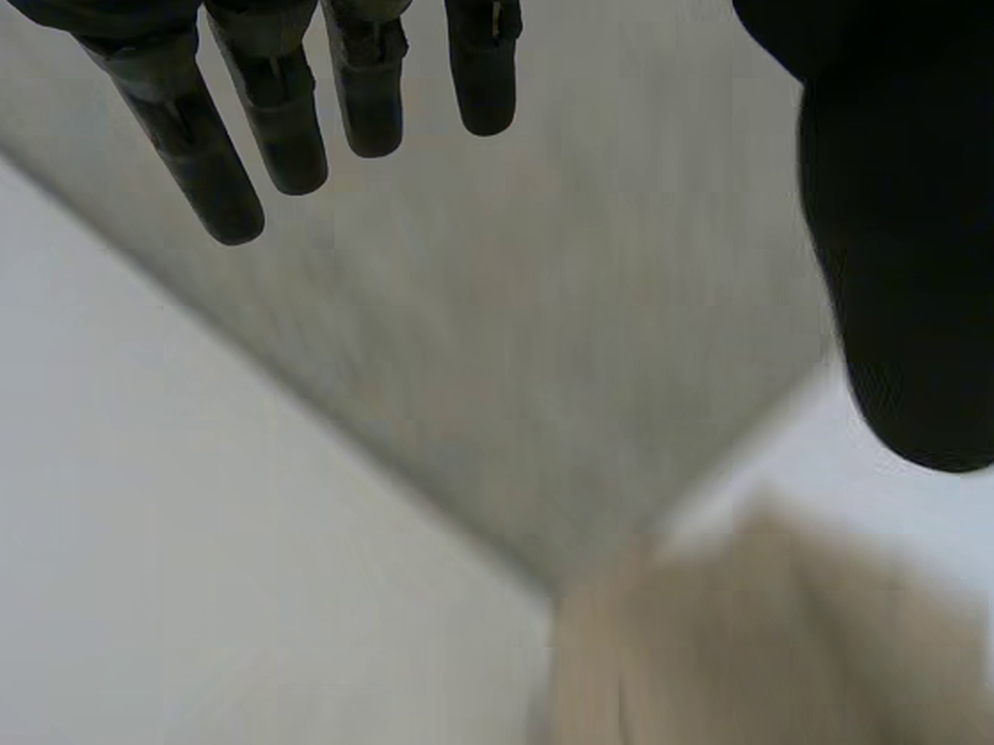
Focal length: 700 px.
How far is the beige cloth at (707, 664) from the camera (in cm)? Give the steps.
True size ≈ 20.3 cm
Edges: (555, 664), (984, 664)
Size in pixels = 984 - 555 = 429 px
Distance from the camera = focal length * true size / size in pixels = 700 * 20.3 / 429 = 33.1 cm
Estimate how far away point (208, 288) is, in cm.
56.8
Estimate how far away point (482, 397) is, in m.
0.598
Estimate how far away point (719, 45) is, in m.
0.527
